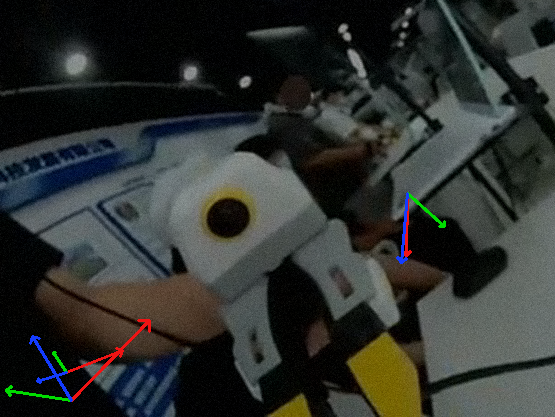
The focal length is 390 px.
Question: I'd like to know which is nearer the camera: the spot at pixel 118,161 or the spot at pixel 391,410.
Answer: the spot at pixel 391,410

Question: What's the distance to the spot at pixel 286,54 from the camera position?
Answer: 1.31 m

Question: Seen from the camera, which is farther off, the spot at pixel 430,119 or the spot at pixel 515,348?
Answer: the spot at pixel 430,119

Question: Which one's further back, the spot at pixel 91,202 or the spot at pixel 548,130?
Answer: the spot at pixel 91,202

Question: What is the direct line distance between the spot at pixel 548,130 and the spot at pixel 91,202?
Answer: 1.97 m

